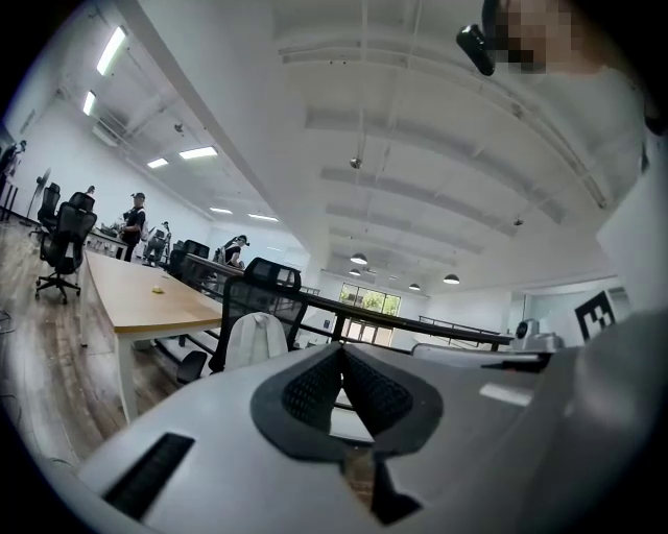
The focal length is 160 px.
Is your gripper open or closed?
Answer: Closed, or nearly so.
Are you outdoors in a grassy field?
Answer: No, you're indoors.
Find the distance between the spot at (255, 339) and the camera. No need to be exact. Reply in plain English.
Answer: Roughly 0.6 m.
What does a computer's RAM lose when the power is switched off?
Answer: The data stored in it.
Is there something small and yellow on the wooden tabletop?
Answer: Yes, a small yellow object is sitting on the tabletop.
